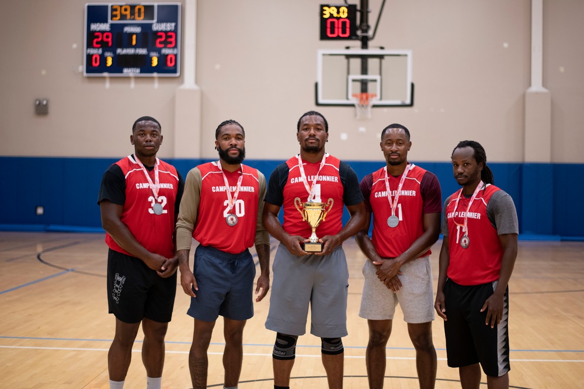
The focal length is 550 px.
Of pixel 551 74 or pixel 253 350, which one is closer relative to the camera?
pixel 253 350

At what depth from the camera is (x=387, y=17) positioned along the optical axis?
43.0ft

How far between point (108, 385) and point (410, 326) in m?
2.08

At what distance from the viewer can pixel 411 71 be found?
1286cm

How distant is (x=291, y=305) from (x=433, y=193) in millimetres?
1098

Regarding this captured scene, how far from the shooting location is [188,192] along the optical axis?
3332 millimetres

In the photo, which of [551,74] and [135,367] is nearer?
[135,367]

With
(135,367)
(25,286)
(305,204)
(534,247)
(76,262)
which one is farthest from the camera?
(534,247)

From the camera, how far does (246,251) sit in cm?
345

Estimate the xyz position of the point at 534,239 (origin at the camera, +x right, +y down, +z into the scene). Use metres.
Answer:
(5.69, 1.05, 12.93)

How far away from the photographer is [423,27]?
13.1m

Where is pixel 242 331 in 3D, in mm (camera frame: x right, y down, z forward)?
(-304, 836, 3359)

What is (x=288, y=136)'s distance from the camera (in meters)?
13.4

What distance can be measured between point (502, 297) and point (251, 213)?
151 cm

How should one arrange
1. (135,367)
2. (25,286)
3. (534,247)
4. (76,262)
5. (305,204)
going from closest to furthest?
1. (305,204)
2. (135,367)
3. (25,286)
4. (76,262)
5. (534,247)

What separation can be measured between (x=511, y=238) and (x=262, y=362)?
89.4 inches

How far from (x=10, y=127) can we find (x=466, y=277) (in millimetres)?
13612

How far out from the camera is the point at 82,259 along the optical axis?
9.33 meters

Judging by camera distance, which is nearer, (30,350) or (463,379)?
(463,379)

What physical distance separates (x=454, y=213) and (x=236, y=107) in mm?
10795

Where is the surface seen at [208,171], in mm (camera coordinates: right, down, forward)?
(-517, -141, 3404)

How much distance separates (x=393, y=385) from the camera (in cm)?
390

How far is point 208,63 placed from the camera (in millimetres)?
13500
